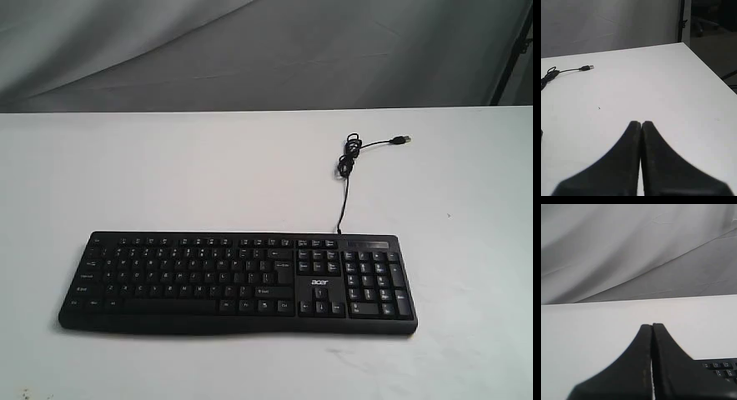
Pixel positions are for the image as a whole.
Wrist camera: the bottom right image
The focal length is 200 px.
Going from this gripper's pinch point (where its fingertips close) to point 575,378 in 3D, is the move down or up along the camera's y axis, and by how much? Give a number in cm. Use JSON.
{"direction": "down", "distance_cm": 8.4}

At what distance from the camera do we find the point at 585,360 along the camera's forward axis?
33.4 cm

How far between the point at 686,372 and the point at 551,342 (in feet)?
1.234

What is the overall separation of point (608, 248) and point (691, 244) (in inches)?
11.01

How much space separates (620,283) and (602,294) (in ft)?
0.305

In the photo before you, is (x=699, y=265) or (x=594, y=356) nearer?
(x=594, y=356)

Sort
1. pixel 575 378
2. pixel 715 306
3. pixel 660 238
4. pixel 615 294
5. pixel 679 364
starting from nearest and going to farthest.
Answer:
pixel 679 364 → pixel 575 378 → pixel 715 306 → pixel 660 238 → pixel 615 294

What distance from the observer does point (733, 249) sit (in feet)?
2.169

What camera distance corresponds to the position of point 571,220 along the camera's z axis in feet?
2.165

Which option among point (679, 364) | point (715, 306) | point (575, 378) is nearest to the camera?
point (679, 364)

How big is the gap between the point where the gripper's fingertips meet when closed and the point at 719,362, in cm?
16.8

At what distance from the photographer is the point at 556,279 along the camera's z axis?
76.7 cm

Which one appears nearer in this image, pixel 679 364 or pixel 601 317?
pixel 679 364

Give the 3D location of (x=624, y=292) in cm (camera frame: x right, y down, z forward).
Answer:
(-5.7, -3.5, 77.3)

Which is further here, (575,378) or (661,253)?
(661,253)

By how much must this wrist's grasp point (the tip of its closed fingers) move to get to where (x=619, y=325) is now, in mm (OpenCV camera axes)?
(-46, 18, 277)

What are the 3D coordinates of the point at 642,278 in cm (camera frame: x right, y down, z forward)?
(1.4, -8.6, 73.4)

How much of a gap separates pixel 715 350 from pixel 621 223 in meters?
0.507

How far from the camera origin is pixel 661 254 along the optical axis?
679 millimetres

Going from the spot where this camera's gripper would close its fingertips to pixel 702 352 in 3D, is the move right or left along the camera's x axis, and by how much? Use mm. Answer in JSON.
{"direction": "right", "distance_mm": 84}

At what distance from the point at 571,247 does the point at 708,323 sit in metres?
0.549

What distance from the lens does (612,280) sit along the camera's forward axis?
751mm

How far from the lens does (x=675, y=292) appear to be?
74.9cm

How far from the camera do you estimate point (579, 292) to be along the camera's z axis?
788 millimetres

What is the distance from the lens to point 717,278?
0.716 metres

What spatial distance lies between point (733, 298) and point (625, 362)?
38.1 centimetres

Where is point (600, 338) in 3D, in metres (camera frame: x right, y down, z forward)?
(-0.070, 0.066, 0.373)
